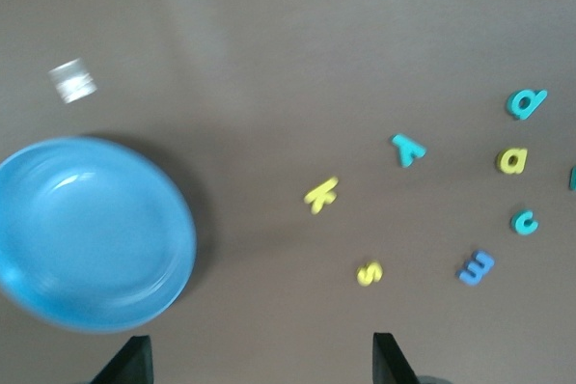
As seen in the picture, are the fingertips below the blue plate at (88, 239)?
yes
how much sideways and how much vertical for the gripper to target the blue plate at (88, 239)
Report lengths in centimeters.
18.9 cm to the left, 0.4 cm up
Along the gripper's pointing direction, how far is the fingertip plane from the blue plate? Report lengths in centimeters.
20.8 cm
